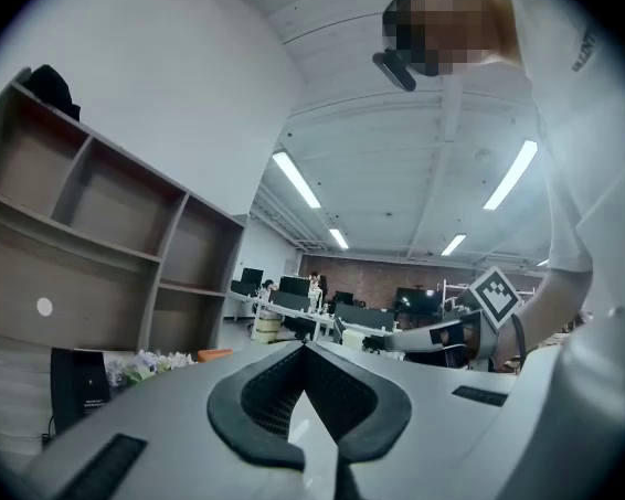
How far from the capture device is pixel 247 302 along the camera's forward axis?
404.4cm

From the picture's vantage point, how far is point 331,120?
1614 mm

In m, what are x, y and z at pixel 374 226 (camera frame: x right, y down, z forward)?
(1.504, -0.565, 3.887)

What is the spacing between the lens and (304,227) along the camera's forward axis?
14.432 feet

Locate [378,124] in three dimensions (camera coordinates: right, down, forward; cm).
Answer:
(73.0, -138.6, 153.6)

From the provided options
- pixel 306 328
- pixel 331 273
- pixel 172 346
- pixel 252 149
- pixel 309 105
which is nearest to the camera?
pixel 172 346

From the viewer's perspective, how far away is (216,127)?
22.41 inches

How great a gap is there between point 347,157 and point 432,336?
240.7cm

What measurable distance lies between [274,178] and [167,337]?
2860 millimetres

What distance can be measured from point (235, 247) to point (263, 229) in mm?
4058

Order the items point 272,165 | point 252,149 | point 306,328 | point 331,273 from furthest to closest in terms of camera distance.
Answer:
point 331,273 > point 306,328 > point 272,165 > point 252,149

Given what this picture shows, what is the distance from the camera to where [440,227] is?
3.17 m

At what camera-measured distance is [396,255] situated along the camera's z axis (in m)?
4.74

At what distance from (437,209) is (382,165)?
58.14 inches

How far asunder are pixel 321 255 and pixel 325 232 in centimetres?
85.3

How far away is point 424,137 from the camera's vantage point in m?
1.50

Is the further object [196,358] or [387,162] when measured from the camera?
[387,162]

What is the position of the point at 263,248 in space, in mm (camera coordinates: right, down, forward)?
(-1377, -37, 4538)

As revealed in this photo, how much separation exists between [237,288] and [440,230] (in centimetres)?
461.2

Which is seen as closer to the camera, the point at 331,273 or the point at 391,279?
the point at 391,279

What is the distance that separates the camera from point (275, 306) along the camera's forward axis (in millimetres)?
2702

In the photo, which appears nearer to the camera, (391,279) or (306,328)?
(306,328)

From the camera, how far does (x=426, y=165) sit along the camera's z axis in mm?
1857
